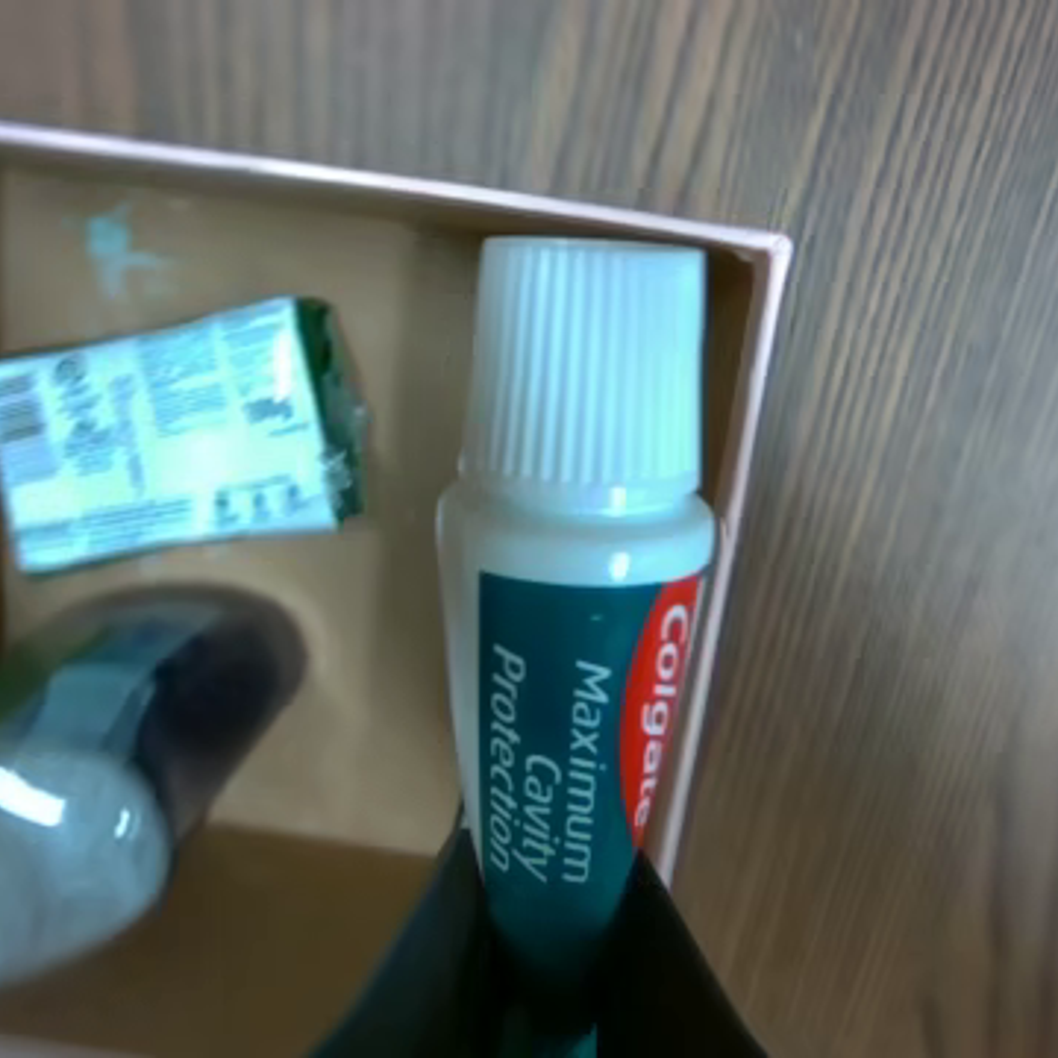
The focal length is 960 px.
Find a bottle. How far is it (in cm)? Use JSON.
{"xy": [574, 527], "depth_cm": 6.6}
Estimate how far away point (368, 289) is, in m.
0.248
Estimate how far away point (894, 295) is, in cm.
24.3
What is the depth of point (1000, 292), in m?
0.241
